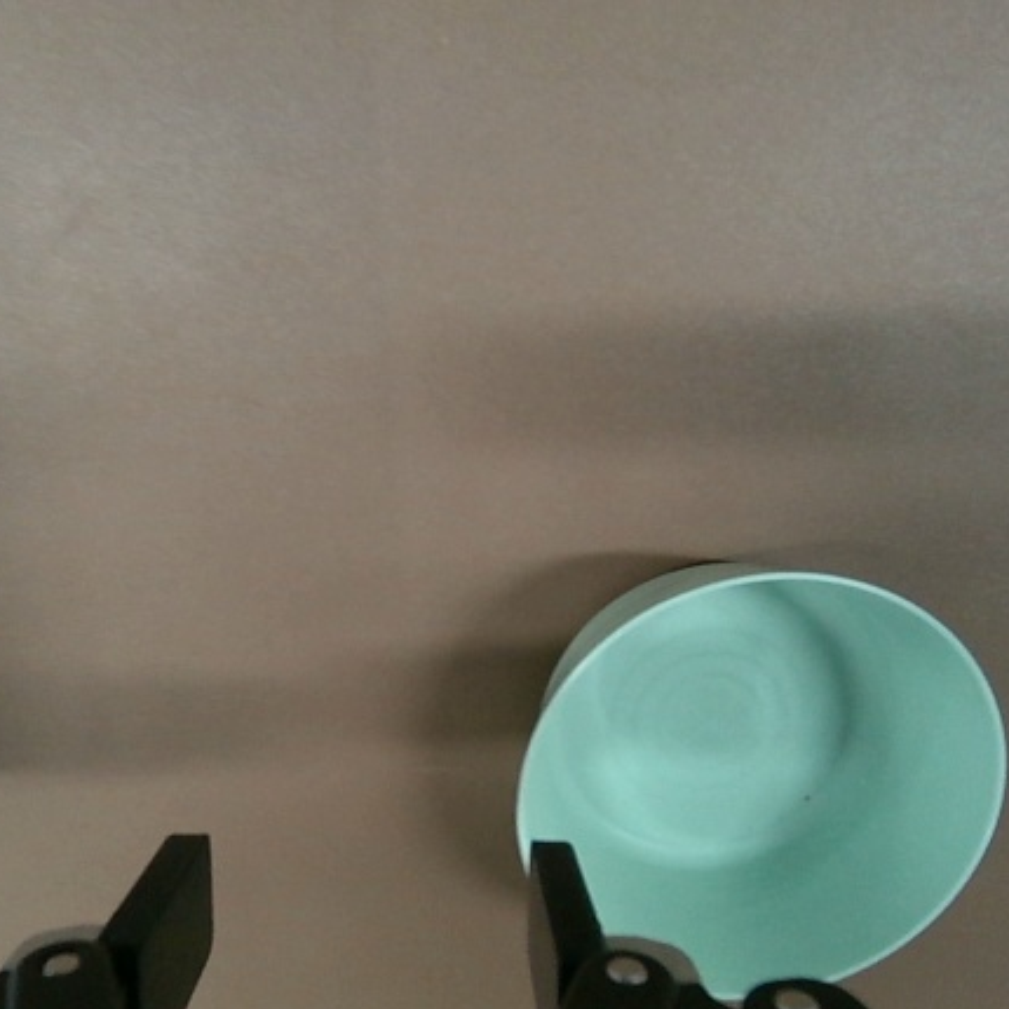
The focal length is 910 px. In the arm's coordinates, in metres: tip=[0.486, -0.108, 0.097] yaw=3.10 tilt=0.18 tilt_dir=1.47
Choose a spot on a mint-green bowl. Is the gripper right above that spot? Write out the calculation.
Mint-green bowl: pixel (770, 749)
Spot straight below the gripper: (392, 693)
Error right in the image ≈ 0.112 m
Error up in the image ≈ -0.020 m
Image right, in the arm's axes = (cos(yaw), sin(yaw)) = (cos(3.10), sin(3.10)) = (-0.999, 0.042)
Image up, in the arm's axes = (-sin(yaw), cos(yaw)) = (-0.042, -0.999)
Move = error right × image right + error up × image up = 0.112 × (-0.999, 0.042) + (-0.020) × (-0.042, -0.999) = (-0.111, 0.025) m
Goal = tip + move = (0.486, -0.108) + (-0.111, 0.025) = (0.375, -0.083) m
Distance to move = √((-0.111)² + 0.025²) = 0.114 m
Lined up (within 0.02 m)? 0.114 ≥ 0.02, so no
